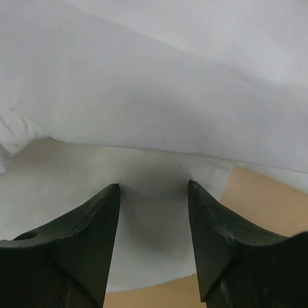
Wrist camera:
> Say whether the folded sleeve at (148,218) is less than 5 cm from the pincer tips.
yep
